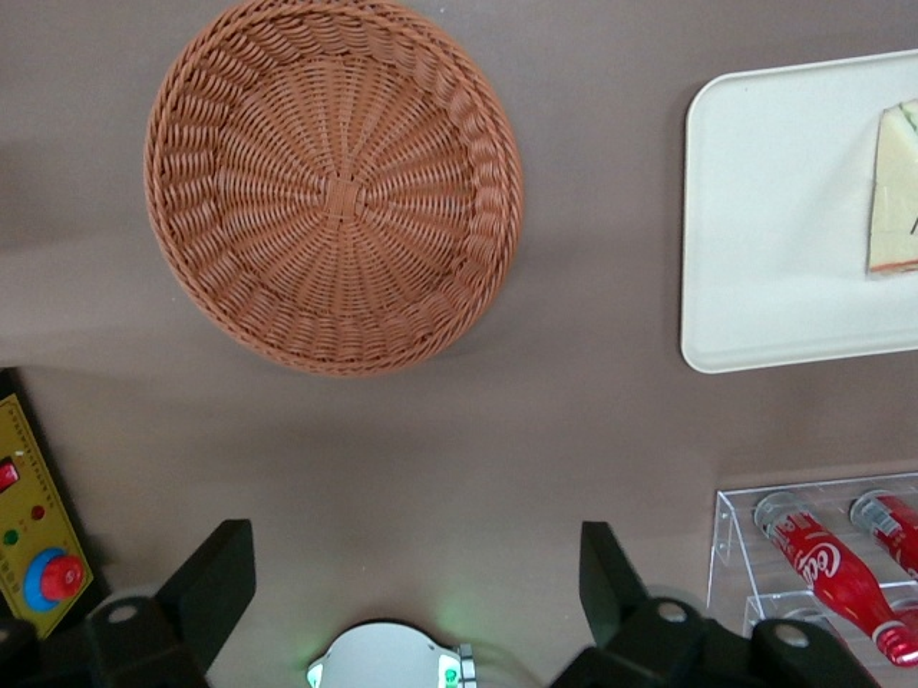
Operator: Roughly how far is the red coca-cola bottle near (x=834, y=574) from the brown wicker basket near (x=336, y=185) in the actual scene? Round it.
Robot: About 56 centimeters.
